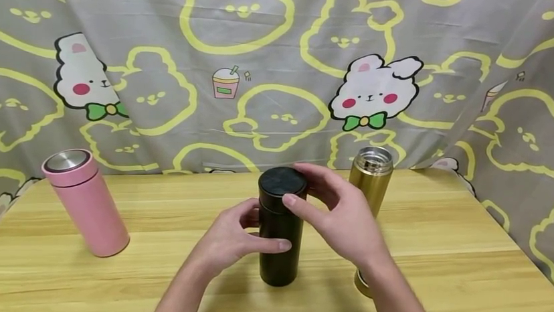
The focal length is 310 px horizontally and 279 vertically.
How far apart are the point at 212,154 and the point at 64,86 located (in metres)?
0.33

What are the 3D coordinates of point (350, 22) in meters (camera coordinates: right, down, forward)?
(0.139, -0.279, 0.575)

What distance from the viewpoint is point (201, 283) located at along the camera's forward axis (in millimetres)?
396

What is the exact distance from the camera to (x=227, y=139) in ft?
2.36

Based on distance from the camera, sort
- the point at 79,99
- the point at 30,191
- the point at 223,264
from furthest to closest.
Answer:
1. the point at 30,191
2. the point at 79,99
3. the point at 223,264

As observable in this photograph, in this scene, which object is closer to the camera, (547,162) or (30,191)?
(547,162)

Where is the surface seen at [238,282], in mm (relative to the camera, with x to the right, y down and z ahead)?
(-63, 230, 523)

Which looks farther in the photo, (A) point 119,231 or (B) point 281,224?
(A) point 119,231

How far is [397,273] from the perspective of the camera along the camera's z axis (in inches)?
12.75

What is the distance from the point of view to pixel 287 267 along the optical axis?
1.633 feet

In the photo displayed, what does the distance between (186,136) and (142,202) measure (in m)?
0.18

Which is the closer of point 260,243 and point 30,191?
point 260,243

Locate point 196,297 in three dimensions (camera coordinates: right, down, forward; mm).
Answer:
(-99, 192, 391)

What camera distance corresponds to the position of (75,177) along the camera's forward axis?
17.55 inches

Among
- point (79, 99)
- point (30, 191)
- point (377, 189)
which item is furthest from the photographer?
point (30, 191)

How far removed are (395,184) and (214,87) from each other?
482 mm

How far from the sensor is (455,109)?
674mm

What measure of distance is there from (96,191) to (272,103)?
1.234 ft

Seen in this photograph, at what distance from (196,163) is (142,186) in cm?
12.9

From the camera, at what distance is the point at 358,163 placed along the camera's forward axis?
1.633ft

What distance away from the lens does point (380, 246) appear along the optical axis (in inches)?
12.90

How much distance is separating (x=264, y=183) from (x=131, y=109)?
32.8 centimetres

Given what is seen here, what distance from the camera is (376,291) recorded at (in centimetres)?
32.7
